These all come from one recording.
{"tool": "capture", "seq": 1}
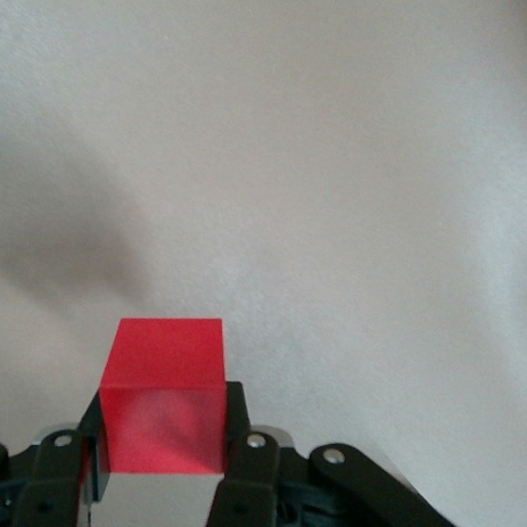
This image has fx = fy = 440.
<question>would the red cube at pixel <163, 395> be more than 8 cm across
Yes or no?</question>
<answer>no</answer>
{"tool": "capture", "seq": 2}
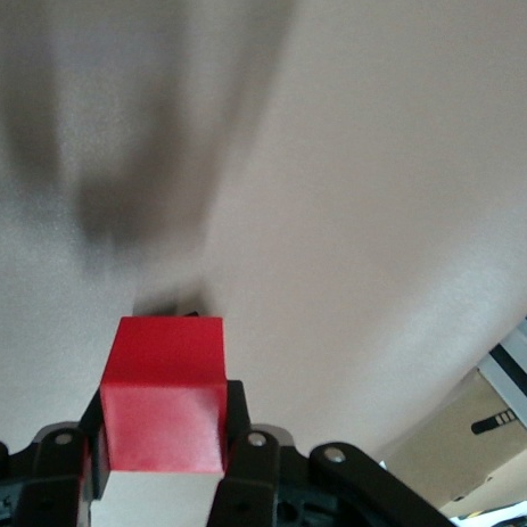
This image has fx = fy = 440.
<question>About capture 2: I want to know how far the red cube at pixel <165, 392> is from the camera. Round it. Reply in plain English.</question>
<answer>The distance from the camera to the red cube at pixel <165, 392> is 12 cm.</answer>
